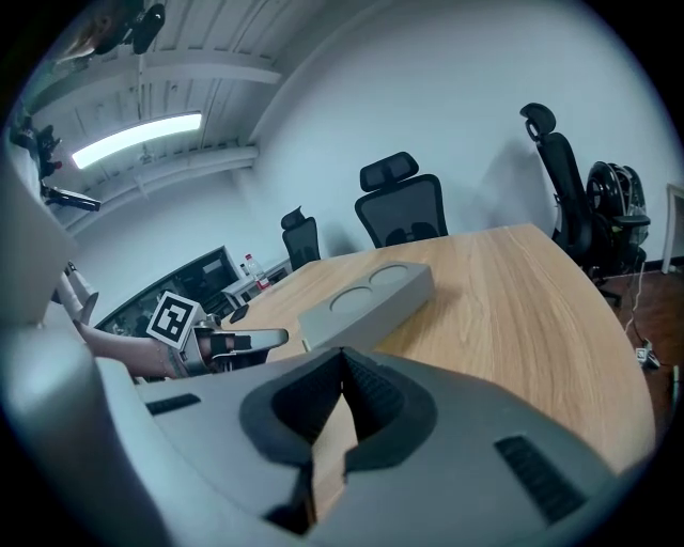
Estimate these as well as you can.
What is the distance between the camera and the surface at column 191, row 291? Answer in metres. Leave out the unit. 1.93
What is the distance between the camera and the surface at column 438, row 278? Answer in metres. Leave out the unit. 0.33
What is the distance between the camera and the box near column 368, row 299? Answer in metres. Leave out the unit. 0.26
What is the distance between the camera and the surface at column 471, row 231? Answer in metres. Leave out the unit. 1.05
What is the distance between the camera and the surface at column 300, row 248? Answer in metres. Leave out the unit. 1.62
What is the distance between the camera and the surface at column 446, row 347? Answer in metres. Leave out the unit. 0.18
